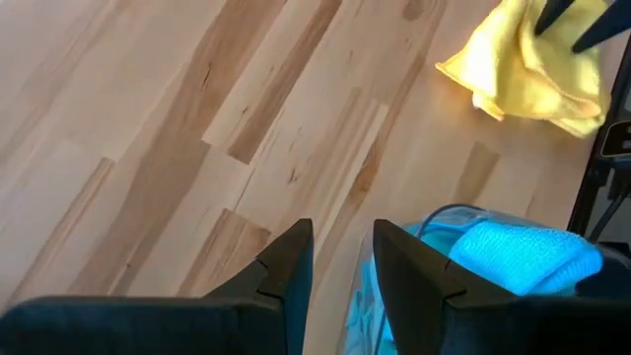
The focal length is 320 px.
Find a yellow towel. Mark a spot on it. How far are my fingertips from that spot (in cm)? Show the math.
Where the fingertips would meet: pixel (347, 236), depth ≈ 11.0 cm
Yellow towel: pixel (530, 80), depth ≈ 30.5 cm
Forward = object depth - fingertip depth = 30.5 - 11.0 = 19.5 cm
Right of the fingertips ≈ 19.6 cm
Down from the fingertips ≈ -11.6 cm
Straight-line distance = √(forward² + right² + down²) = √(19.5² + 19.6² + (-11.6)²) = 30.0 cm
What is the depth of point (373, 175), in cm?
29.2
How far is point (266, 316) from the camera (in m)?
0.045
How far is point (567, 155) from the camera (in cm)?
34.3
